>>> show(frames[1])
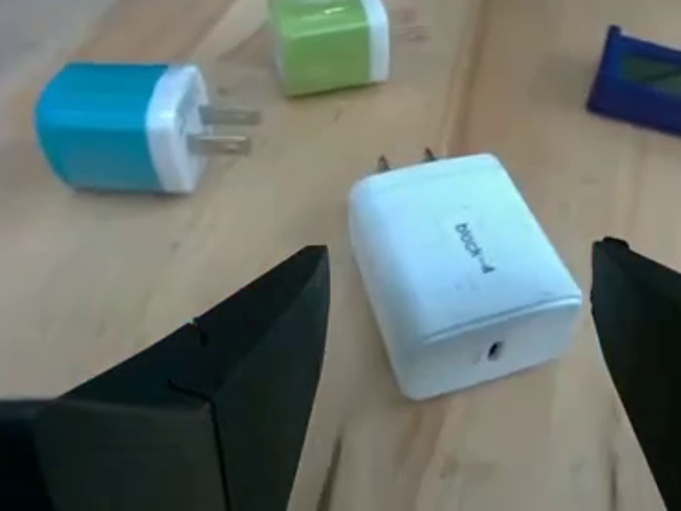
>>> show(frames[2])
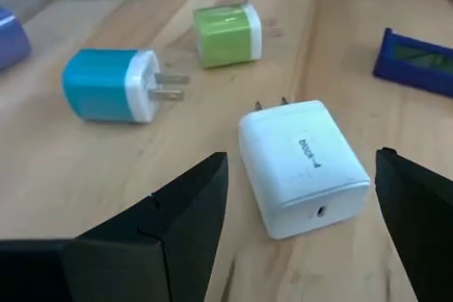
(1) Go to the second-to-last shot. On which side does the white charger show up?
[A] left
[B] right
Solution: [B]
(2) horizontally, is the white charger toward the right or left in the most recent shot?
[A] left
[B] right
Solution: [B]
